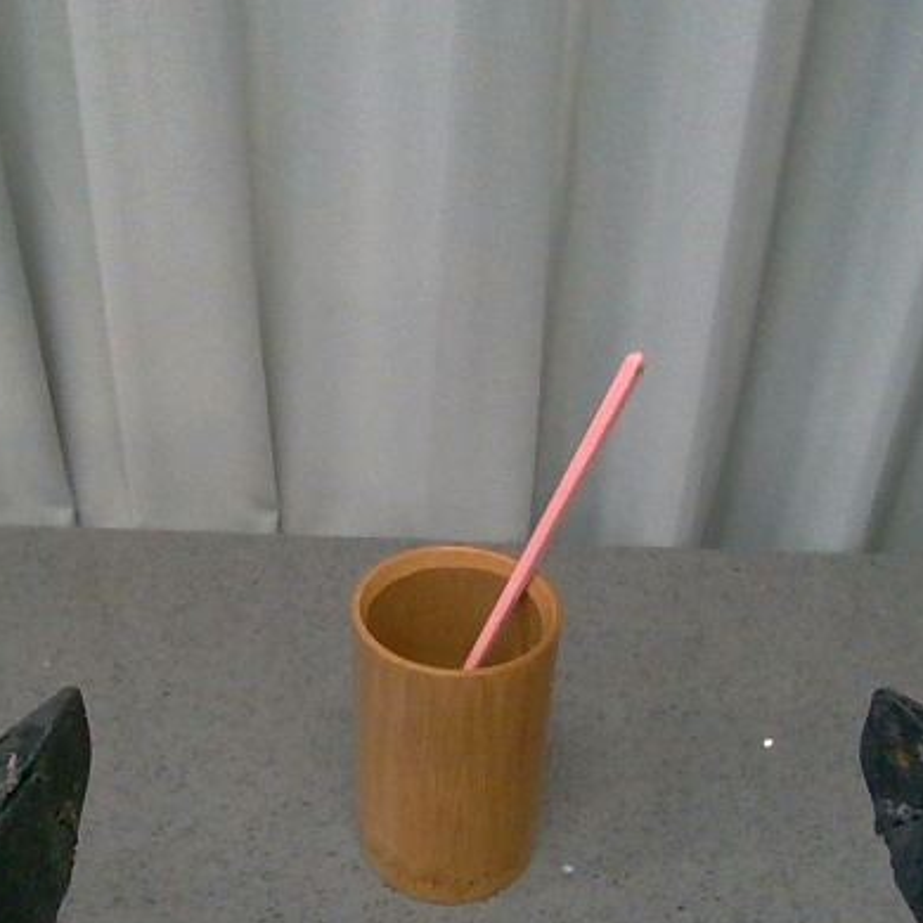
Prompt: What's the depth to the holder? (Unit: inches) Digits only.
Response: 13.5

Prompt: How about the holder, does it exceed 1.5 inches across? Yes or no?
Response: yes

Prompt: How long does the holder measure from end to end? (Unit: inches) Digits only.
Response: 5.8

